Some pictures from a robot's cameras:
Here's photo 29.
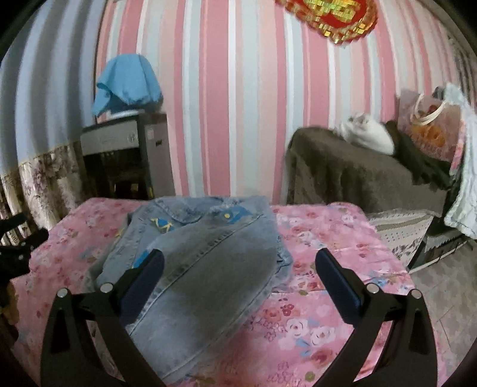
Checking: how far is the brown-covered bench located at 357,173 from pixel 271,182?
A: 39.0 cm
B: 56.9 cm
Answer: B
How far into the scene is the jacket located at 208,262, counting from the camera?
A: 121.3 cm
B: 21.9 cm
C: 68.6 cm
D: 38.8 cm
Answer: B
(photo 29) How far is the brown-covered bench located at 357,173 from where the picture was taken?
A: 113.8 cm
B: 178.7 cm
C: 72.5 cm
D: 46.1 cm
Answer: D
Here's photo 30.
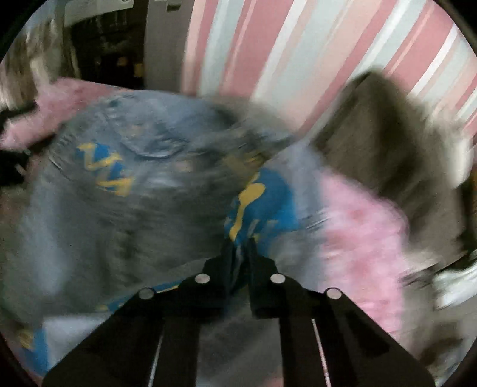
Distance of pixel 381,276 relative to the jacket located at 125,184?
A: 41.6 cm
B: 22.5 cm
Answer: A
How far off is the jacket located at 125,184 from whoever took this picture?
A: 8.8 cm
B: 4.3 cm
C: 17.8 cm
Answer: C
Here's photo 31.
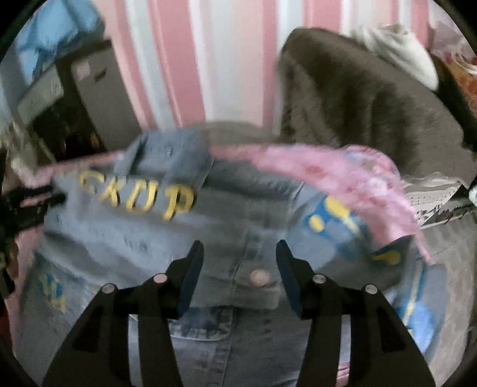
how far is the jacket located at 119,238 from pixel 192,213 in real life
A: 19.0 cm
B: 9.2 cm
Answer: B
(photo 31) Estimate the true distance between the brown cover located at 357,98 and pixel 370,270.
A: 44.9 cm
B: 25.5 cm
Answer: B
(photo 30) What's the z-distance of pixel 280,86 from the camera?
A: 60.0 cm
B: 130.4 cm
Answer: A
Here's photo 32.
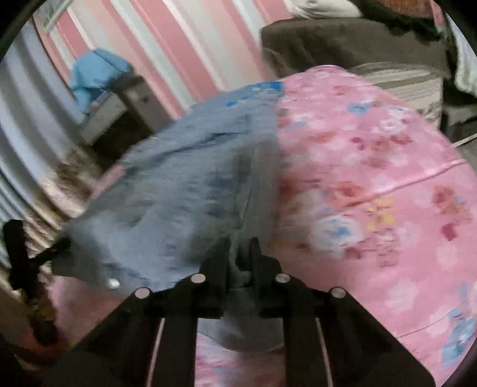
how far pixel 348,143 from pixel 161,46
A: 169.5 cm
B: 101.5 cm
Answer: B
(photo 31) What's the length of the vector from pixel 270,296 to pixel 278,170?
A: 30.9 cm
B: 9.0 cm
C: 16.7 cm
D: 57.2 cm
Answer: C
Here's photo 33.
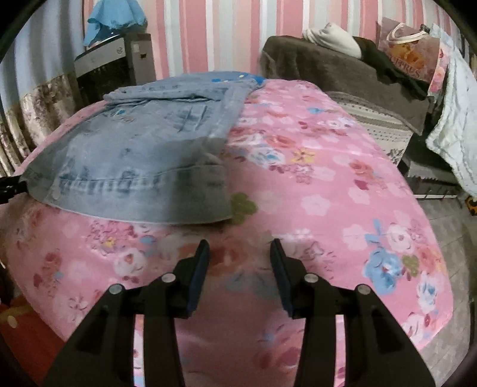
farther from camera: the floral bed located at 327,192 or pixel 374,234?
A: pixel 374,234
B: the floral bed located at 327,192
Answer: B
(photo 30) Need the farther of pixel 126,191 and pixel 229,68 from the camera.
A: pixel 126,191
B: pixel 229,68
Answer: B
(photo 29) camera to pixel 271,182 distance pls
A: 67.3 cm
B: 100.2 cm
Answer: B
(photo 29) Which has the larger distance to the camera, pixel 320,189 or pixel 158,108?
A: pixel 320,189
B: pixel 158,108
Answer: B
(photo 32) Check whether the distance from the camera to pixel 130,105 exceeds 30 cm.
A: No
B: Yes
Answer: B
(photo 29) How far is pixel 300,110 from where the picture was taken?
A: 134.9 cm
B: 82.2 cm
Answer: B
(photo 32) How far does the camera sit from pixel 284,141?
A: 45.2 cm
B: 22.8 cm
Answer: B
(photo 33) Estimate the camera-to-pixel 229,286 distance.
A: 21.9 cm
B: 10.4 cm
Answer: B
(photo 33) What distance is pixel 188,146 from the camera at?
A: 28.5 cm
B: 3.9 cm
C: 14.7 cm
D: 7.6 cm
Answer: C
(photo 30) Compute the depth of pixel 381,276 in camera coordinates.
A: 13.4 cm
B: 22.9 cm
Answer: B
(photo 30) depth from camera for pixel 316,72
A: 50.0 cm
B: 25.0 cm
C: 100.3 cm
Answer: A
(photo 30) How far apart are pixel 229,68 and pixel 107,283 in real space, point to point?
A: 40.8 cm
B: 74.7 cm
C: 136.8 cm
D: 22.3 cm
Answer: B
